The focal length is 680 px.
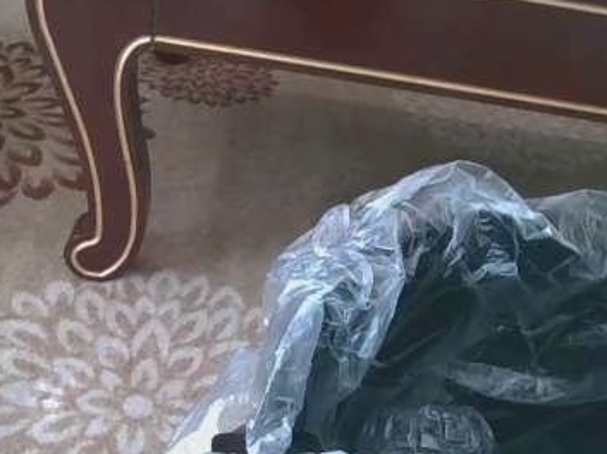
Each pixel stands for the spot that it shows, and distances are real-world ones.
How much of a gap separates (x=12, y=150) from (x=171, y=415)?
547 mm

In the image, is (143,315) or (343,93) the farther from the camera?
(343,93)

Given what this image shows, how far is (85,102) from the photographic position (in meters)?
0.678

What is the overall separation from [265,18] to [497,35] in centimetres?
21.2

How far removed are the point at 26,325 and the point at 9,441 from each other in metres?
0.156

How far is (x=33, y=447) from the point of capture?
602 mm

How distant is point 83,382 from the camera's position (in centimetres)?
67.8

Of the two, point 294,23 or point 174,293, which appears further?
point 174,293

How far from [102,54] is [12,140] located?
0.452 meters

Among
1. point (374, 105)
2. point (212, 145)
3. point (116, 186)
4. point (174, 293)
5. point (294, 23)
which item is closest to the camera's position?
point (294, 23)

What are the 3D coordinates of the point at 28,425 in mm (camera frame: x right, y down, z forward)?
(-267, 192, 620)

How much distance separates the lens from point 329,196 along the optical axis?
107.1 centimetres

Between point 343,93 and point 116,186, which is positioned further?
point 343,93

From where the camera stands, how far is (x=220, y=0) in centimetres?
62.7

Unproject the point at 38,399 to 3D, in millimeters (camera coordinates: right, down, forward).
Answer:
(-267, 174, 647)

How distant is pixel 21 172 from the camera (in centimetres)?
95.5

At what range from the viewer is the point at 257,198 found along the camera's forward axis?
1026mm

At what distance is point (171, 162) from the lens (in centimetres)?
105.9

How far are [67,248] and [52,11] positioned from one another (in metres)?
0.285

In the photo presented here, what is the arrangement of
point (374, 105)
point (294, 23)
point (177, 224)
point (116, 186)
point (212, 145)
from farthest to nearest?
1. point (374, 105)
2. point (212, 145)
3. point (177, 224)
4. point (116, 186)
5. point (294, 23)

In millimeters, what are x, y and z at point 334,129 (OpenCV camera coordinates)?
(53, -174, 1264)

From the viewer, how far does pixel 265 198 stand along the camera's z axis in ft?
3.385

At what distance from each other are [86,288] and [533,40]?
0.544 m
